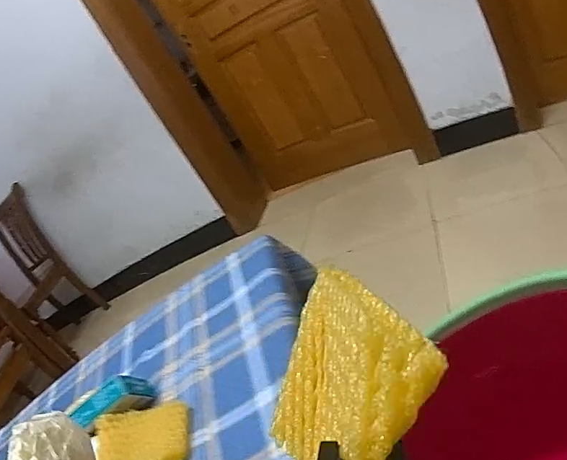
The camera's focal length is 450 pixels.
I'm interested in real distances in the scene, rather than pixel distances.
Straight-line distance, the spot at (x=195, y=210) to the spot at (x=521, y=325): 194 cm.
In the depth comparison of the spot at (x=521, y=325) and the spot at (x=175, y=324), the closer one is the spot at (x=521, y=325).
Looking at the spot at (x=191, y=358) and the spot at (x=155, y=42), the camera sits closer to the spot at (x=191, y=358).
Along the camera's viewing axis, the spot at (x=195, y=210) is 212 cm out.
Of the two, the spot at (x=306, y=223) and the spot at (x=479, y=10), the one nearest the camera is the spot at (x=479, y=10).
